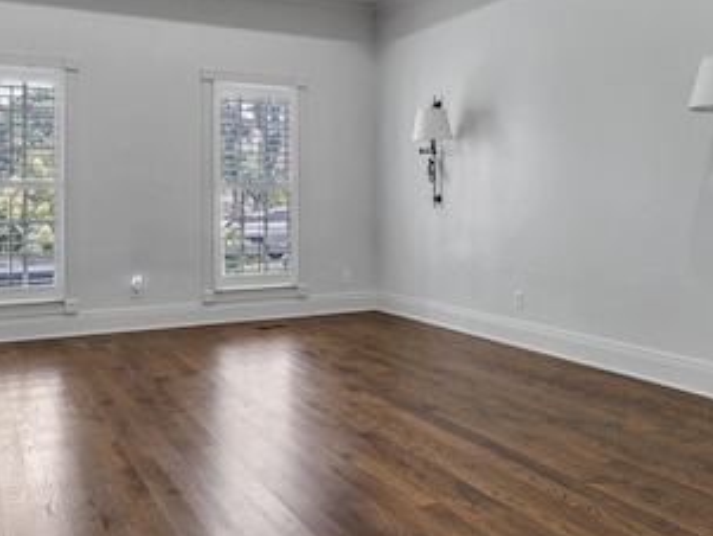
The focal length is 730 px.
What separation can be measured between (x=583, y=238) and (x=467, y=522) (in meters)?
2.82

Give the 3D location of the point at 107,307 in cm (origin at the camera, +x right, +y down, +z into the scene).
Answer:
(-205, 31, 591)

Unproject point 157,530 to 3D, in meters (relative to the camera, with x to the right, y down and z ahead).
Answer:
(-0.67, 0.87, 2.50)

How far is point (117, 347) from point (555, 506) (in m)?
3.58

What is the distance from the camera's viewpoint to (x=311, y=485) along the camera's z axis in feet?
9.60

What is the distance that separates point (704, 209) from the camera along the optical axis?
4241mm

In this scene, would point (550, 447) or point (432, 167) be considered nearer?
point (550, 447)

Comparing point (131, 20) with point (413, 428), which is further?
point (131, 20)

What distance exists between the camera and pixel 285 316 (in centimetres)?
670

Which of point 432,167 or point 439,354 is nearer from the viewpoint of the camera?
point 439,354

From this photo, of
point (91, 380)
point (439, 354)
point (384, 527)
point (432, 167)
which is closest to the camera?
point (384, 527)

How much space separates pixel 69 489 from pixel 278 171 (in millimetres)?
4267

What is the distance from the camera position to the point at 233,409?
12.8ft

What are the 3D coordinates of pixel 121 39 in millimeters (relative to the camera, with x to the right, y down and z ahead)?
(-1958, -1907, 5791)

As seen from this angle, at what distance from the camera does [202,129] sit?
6.22 m

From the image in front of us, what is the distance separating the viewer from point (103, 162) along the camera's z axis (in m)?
5.79

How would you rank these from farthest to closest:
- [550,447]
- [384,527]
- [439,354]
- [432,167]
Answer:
[432,167] > [439,354] > [550,447] > [384,527]

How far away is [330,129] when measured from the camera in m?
6.87

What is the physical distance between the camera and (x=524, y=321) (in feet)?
18.0

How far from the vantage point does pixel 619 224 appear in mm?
4755

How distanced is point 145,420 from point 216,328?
8.25 feet

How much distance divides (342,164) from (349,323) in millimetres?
1557

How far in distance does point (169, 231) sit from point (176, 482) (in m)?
3.54
